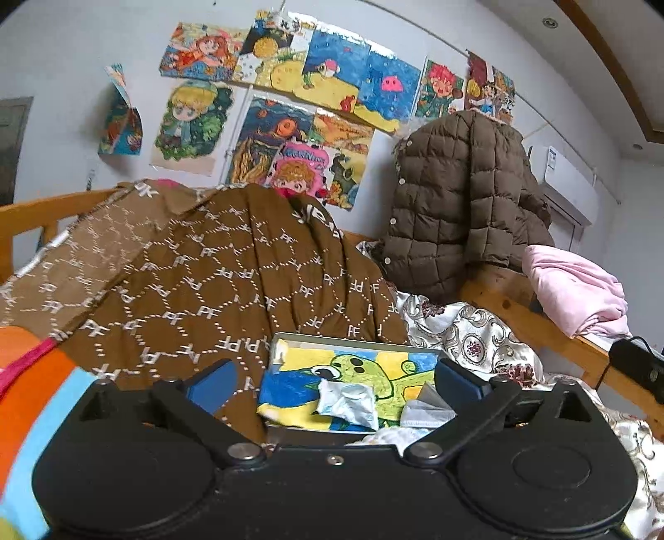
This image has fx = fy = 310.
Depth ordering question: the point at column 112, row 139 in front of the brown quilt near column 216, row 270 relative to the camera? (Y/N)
N
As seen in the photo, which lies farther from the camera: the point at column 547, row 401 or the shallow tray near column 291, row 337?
shallow tray near column 291, row 337
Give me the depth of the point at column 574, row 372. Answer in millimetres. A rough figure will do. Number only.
510
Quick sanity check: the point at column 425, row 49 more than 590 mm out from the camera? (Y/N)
Y
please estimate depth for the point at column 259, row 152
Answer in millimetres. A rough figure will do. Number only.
1089
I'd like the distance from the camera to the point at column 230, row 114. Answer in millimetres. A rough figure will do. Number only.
1005
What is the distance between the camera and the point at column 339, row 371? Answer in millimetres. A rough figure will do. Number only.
559
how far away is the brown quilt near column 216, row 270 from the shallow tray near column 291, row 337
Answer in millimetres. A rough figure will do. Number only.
194
